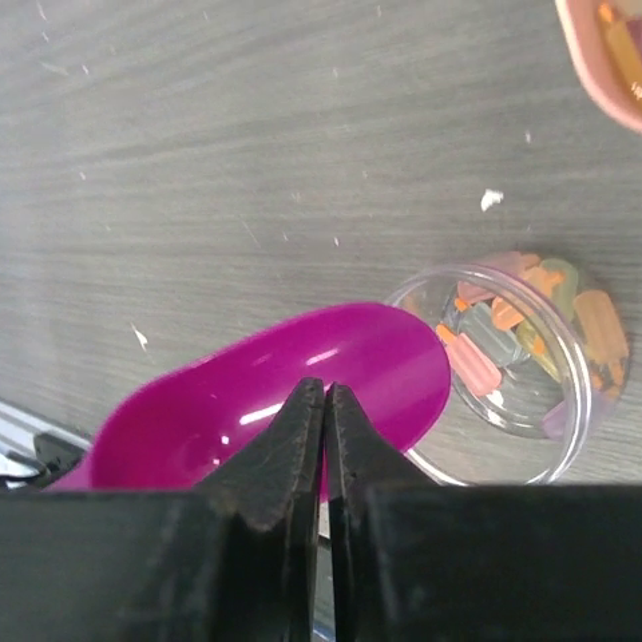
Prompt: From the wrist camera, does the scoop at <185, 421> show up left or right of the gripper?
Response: left

